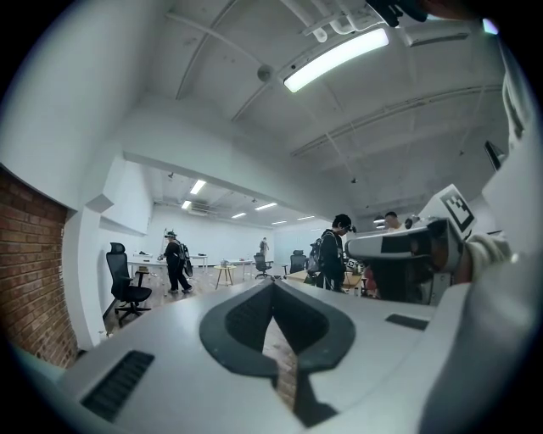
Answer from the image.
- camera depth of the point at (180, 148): 1264 millimetres
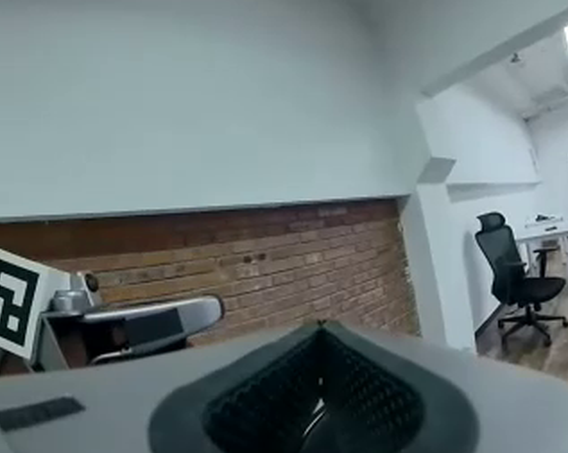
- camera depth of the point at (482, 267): 2364 millimetres
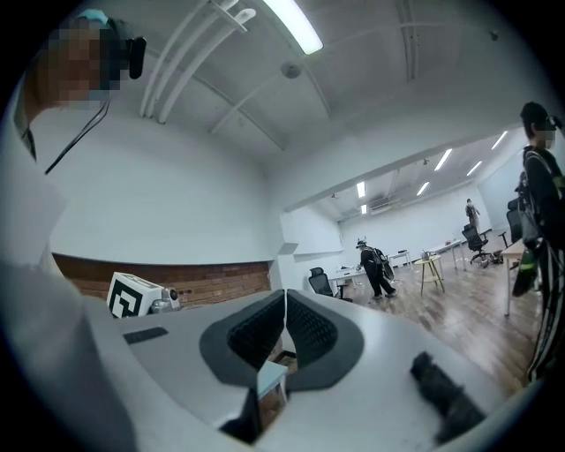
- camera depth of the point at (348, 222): 5930 millimetres
